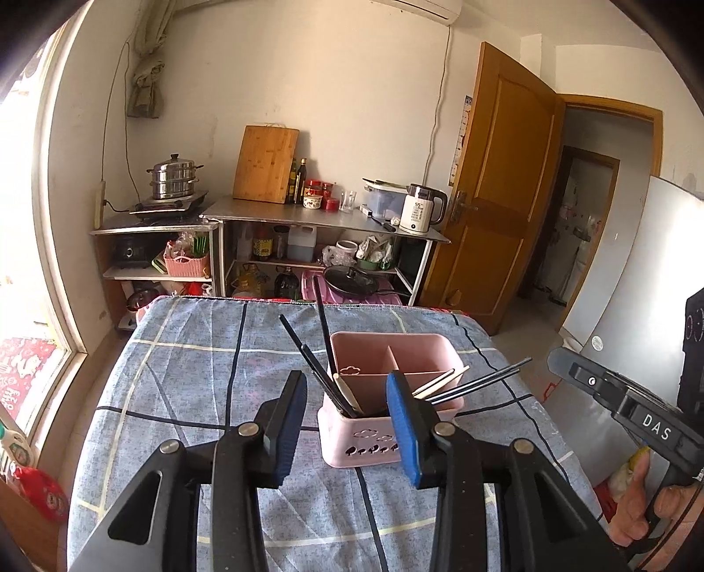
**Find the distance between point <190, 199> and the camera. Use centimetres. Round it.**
105

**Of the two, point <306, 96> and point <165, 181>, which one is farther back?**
point <306, 96>

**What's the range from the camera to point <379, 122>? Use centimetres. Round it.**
132

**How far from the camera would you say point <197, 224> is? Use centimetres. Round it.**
100

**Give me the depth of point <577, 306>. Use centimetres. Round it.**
207

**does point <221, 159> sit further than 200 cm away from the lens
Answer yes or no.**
No.

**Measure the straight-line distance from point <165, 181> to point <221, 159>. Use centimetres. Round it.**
41

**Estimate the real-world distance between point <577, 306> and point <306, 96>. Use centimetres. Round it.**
300

